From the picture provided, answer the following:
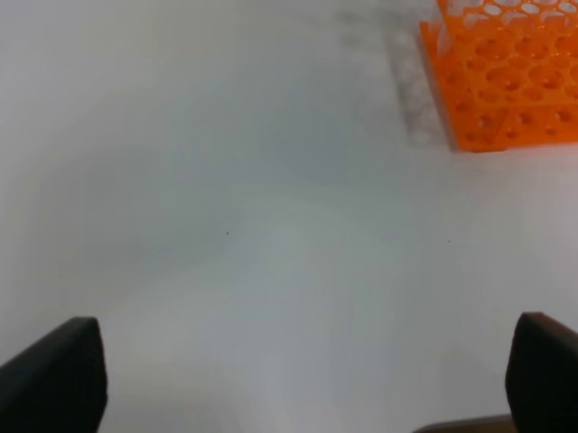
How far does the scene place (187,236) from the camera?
42.6cm

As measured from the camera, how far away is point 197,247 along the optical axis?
420 millimetres

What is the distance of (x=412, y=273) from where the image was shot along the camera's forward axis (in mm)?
415

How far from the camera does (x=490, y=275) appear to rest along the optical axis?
1.368 feet

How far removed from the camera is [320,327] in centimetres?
38.6

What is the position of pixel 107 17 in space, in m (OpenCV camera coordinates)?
(-0.196, -0.212, 0.579)

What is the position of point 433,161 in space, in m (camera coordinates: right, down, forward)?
(0.122, -0.050, 0.481)

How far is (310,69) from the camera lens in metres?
0.547

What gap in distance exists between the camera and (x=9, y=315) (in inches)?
15.02

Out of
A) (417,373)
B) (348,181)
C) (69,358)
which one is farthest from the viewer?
(348,181)

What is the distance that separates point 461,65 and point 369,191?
0.141 meters

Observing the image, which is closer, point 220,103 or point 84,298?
point 84,298

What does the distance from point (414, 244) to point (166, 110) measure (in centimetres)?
25.4

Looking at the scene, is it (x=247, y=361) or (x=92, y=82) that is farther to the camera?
(x=92, y=82)

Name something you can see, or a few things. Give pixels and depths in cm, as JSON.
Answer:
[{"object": "rack", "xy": [506, 86], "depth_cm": 47.8}]

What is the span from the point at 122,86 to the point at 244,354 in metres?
0.292

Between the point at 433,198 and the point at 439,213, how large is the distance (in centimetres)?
1.5

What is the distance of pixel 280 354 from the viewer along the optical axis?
0.374 meters
